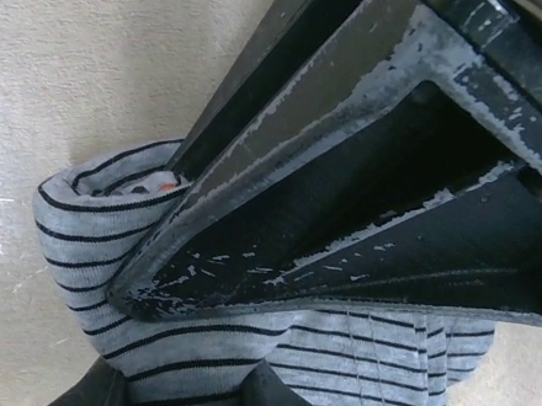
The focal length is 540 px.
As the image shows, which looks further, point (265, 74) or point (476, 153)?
point (265, 74)

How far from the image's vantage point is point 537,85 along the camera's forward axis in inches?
2.60

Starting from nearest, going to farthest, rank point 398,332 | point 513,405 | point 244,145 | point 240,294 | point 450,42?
1. point 450,42
2. point 244,145
3. point 240,294
4. point 398,332
5. point 513,405

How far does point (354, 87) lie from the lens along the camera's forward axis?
0.069 metres

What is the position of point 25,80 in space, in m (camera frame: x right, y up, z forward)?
(-0.059, 0.029, 0.121)

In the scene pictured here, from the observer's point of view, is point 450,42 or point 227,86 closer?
point 450,42

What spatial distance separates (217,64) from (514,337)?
0.127 metres

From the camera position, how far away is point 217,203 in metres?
0.089

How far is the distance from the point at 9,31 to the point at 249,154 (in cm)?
7.3

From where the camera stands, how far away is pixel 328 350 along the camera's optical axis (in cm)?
14.1

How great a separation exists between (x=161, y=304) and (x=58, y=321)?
50 mm

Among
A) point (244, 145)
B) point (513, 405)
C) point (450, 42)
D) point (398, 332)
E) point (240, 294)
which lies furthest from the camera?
point (513, 405)

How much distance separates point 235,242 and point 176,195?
0.018 meters

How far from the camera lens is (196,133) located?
11.5 cm

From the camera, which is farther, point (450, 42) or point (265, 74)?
point (265, 74)

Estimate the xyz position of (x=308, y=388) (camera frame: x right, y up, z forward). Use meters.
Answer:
(0.010, -0.050, 0.144)

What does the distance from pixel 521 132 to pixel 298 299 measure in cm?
5.4

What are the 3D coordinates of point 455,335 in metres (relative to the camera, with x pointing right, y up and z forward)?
(0.047, -0.035, 0.146)

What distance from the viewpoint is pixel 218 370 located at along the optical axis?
4.40 inches

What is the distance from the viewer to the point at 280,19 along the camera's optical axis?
109 millimetres

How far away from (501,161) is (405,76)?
0.072 feet

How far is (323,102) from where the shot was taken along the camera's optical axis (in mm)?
74

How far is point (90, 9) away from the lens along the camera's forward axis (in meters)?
0.121
